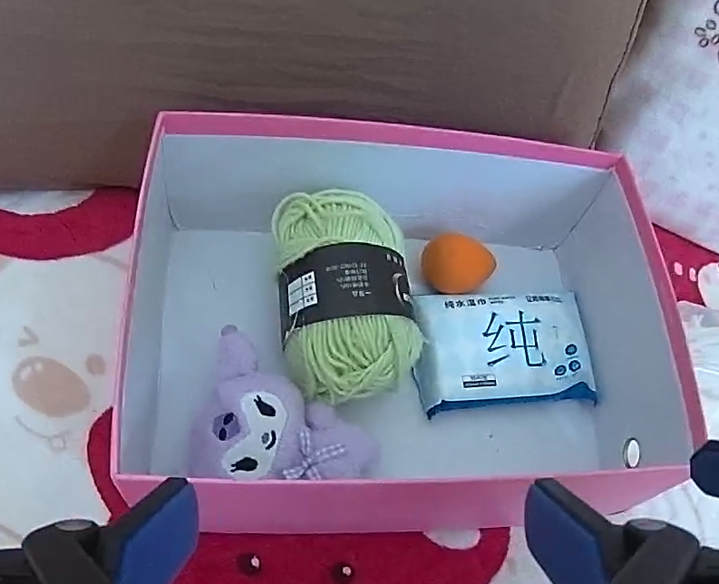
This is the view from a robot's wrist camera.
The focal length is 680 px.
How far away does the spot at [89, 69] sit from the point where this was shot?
37.2 centimetres
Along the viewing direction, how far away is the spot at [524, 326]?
43.1 centimetres
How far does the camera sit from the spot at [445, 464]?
39.2 centimetres
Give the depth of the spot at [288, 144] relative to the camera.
38.6 centimetres
